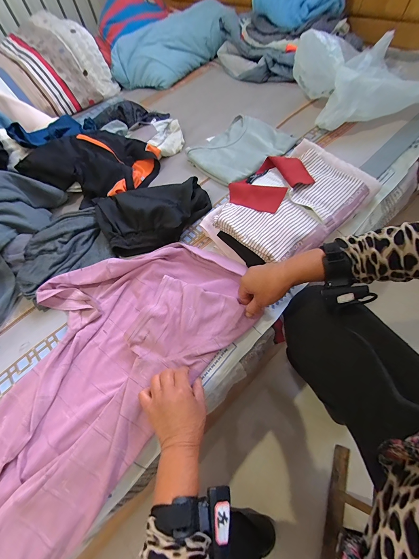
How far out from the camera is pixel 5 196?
61.3 centimetres

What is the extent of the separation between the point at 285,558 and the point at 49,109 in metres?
1.643

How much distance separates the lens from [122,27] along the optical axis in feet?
3.938

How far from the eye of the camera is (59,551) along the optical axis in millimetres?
392

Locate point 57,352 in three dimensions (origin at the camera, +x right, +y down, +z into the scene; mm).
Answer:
(-286, 136, 481)

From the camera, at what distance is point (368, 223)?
63.1 centimetres

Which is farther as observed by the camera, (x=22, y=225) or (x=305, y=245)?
(x=22, y=225)

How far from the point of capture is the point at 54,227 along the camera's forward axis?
1.977 feet

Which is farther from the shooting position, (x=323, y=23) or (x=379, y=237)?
(x=323, y=23)

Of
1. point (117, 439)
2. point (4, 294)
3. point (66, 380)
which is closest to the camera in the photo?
point (117, 439)

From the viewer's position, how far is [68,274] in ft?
1.845

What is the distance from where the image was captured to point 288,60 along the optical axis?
85.5 cm

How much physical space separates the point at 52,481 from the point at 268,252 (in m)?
0.514

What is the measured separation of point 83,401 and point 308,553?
2.269 feet

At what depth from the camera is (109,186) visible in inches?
29.11

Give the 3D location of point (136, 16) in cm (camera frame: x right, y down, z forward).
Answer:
(-33.3, -120.4, 117.6)

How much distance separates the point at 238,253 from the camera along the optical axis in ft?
1.782

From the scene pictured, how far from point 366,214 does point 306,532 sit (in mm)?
820

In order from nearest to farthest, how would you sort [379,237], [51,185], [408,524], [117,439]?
[408,524] → [379,237] → [117,439] → [51,185]

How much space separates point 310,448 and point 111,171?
969 mm

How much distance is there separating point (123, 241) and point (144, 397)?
13.82 inches

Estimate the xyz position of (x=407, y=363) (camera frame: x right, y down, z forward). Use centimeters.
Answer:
(33.0, 13.9, 42.8)

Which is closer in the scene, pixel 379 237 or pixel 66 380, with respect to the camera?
pixel 379 237
